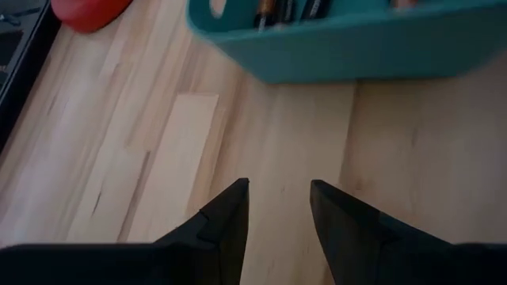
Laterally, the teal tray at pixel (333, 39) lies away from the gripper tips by 2 centimetres to the right.
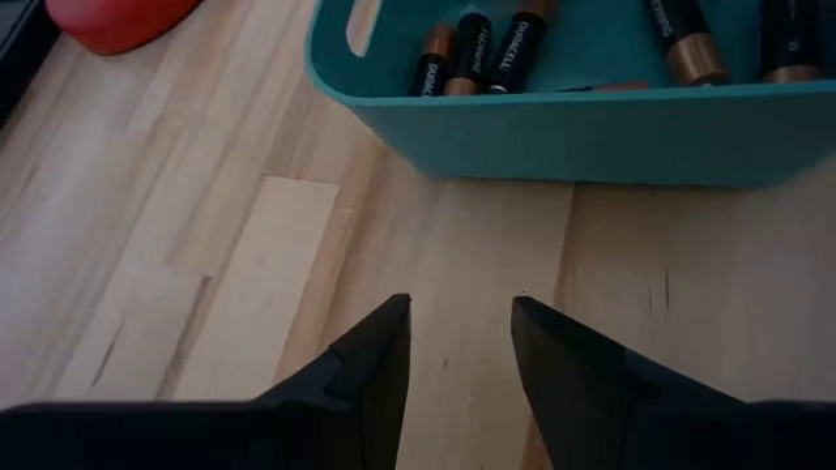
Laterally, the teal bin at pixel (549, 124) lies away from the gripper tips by 2 centimetres to the right.
